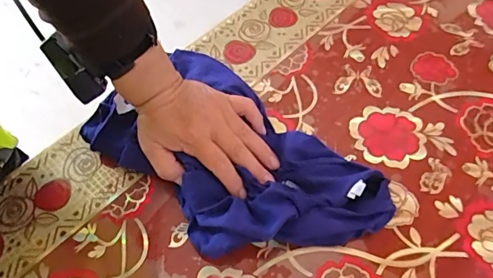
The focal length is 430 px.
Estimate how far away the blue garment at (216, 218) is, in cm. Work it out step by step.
Opposite edges: (111, 92), (333, 244)
True size ≈ 26.6 cm
Size in pixels = √((333 − 111)² + (244 − 92)²) = 269 px
Depth = focal length × true size ÷ size in pixels = 430 × 26.6 ÷ 269 = 42.5 cm
